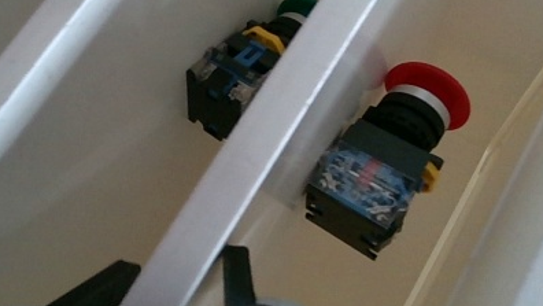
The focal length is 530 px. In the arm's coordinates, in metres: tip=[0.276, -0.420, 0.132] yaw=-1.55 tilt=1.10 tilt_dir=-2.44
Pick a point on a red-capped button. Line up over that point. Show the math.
Red-capped button: at (392, 153)
Where the gripper would land: (51, 174)
Error right in the image ≈ 0.099 m
Error up in the image ≈ -0.022 m, ignoring height (the point only appears above the landing spot because of the viewpoint)
Image right, in the arm's axes = (cos(yaw), sin(yaw)) = (cos(-1.55), sin(-1.55)) = (0.021, -1.000)
Image up, in the arm's axes = (-sin(yaw), cos(yaw)) = (1.000, 0.021)
Move = error right * image right + error up * image up = 0.099 * (0.021, -1.000) + (-0.022) * (1.000, 0.021) = (-0.020, -0.099) m
Target = tip + move = (0.276, -0.420) + (-0.020, -0.099) = (0.256, -0.519) m
Length of the move = sqrt((-0.020)^2 + (-0.099)^2) = 0.101 m
Lined up before the move (within 0.02 m)? 0.101 >= 0.02, so no
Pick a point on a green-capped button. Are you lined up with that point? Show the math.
Green-capped button: at (242, 70)
Where the gripper would land: (51, 174)
Error right in the image ≈ 0.091 m
Error up in the image ≈ -0.012 m, ignoring height (the point only appears above the landing spot because of the viewpoint)
Image right, in the arm's axes = (cos(yaw), sin(yaw)) = (cos(-1.55), sin(-1.55)) = (0.021, -1.000)
Image up, in the arm's axes = (-sin(yaw), cos(yaw)) = (1.000, 0.021)
Move = error right * image right + error up * image up = 0.091 * (0.021, -1.000) + (-0.012) * (1.000, 0.021) = (-0.010, -0.091) m
Target = tip + move = (0.276, -0.420) + (-0.010, -0.091) = (0.266, -0.511) m
Length of the move = sqrt((-0.010)^2 + (-0.091)^2) = 0.092 m
Lined up (within 0.02 m)? 0.092 >= 0.02, so no
